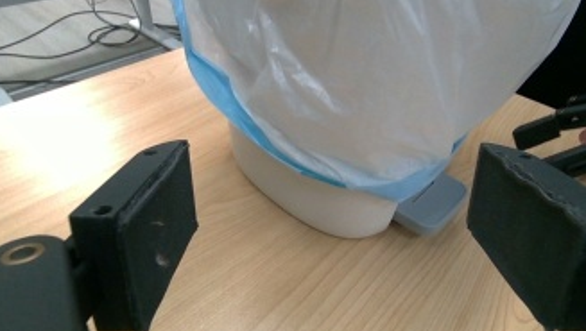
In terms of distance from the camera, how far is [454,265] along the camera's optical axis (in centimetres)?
29.3

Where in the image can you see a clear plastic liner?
[377, 65]

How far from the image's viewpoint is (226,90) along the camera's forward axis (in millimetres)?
261

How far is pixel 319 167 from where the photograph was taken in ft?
0.798

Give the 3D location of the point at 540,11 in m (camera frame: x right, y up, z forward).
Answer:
(0.122, 0.076, 0.187)

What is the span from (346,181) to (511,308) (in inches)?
6.08

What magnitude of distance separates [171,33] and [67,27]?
50.0cm

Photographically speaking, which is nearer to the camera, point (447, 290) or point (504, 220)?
point (504, 220)

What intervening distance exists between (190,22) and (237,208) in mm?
148

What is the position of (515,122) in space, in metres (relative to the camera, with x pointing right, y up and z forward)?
(0.264, 0.051, 0.451)

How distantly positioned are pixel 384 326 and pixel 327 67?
172mm

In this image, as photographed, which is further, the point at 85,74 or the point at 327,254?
the point at 85,74

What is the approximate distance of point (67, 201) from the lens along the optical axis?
0.321 metres

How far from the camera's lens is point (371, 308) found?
0.863ft

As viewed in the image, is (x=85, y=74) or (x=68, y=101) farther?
(x=85, y=74)

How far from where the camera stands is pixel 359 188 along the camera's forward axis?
0.246 metres

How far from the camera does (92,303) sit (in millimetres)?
73

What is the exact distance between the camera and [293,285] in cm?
27.4
